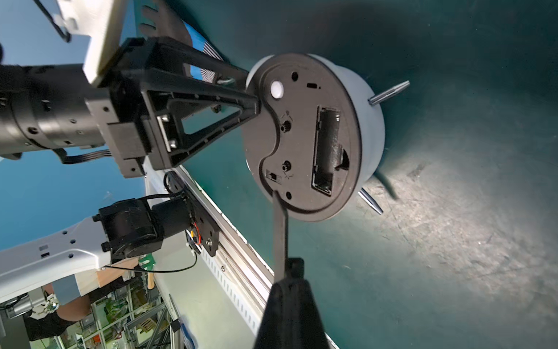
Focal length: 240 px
### Order point 344,20 and point 32,202 by distance to the camera: which is closest?
Point 344,20.

### Order point 501,344 and point 203,183 by distance to the camera: which is closest?
Point 501,344.

### Can you estimate how far point 203,183 is from point 32,202?
0.496 m.

### Distance of point 403,31 from the lens?
0.157 m.

### depth from camera for point 328,204
0.163 m.

### How far does point 79,91 lie from the point of view of this shot?
0.163 m.

### What is the true 3D distance from point 328,204 to point 79,91?
0.182 m.

